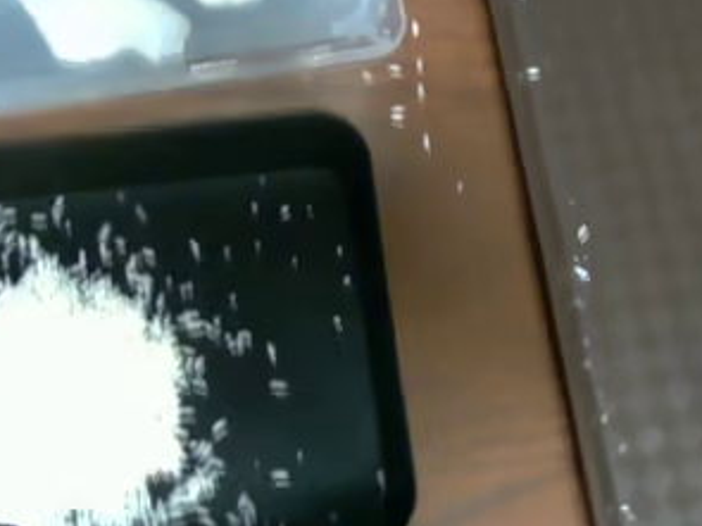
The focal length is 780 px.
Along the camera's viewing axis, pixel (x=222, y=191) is 36.7 centimeters out.
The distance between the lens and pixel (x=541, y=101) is 38.1 centimeters.
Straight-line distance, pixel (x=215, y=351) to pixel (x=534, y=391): 14.2 centimeters.
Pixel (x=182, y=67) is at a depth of 38.4 centimeters.
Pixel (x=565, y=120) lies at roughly 37.8 centimeters from the camera.
